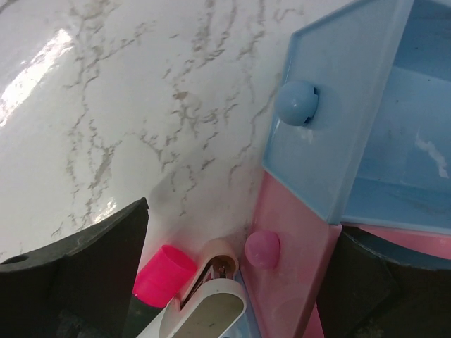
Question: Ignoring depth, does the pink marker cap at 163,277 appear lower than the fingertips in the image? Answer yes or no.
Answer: Yes

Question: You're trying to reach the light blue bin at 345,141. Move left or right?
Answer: Right

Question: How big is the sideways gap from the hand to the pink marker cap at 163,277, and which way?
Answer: Left 3.3 centimetres

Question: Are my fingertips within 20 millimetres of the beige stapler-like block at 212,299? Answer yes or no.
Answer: No

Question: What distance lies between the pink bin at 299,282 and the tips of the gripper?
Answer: 5.5 centimetres

